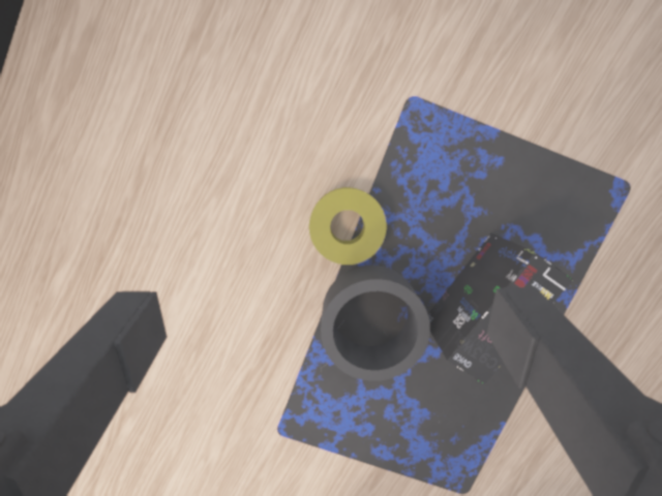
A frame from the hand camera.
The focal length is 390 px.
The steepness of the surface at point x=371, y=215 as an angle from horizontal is 0 deg.
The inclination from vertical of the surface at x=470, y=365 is 90 deg.
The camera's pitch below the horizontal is 78 deg.
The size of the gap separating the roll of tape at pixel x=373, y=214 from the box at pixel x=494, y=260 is 3 in.
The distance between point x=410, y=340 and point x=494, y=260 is 4 in.
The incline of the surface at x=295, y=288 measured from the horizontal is 0 deg.
